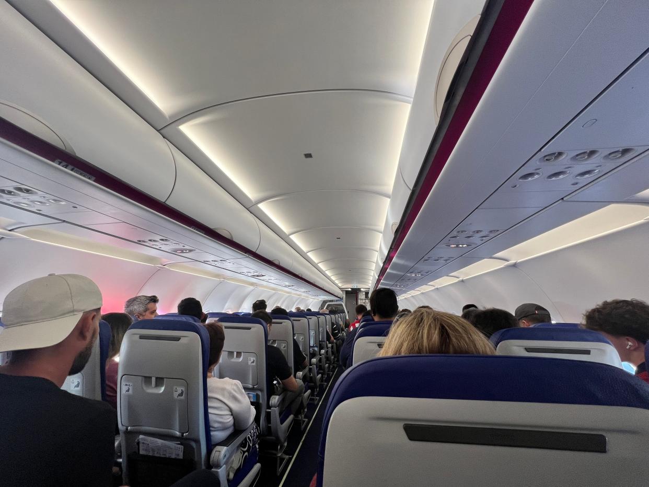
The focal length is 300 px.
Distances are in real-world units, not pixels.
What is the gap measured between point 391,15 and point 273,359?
12.9 feet

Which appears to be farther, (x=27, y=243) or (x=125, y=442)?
(x=27, y=243)

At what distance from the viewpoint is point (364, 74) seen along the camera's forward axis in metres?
2.71

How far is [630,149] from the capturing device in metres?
2.01

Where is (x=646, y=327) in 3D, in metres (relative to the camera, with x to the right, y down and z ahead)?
(2.85, 0.74, 2.69)

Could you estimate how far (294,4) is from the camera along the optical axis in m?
2.10

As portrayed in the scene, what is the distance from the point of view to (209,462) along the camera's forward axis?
2.38 meters

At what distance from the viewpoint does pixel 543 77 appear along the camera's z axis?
1360 mm

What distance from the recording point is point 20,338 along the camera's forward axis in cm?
138

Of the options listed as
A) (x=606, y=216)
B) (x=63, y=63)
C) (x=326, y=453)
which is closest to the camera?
(x=326, y=453)

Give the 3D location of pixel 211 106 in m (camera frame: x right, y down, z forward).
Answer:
(-1.12, -1.36, 3.01)

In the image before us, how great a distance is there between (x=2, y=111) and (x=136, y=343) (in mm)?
1776

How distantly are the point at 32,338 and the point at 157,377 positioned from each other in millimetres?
1222

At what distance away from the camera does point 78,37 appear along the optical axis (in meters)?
2.17

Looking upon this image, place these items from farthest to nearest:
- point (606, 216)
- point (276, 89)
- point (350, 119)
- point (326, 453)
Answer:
1. point (606, 216)
2. point (350, 119)
3. point (276, 89)
4. point (326, 453)

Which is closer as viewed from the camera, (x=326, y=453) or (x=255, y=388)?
(x=326, y=453)

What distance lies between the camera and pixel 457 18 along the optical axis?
1442 mm

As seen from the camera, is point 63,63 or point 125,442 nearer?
point 63,63

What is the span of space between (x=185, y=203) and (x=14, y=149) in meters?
1.66

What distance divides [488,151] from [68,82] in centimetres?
280

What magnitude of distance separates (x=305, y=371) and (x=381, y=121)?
4.94 m

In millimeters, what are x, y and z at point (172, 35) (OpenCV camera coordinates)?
(-1142, -1563, 2281)

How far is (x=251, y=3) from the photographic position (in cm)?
207
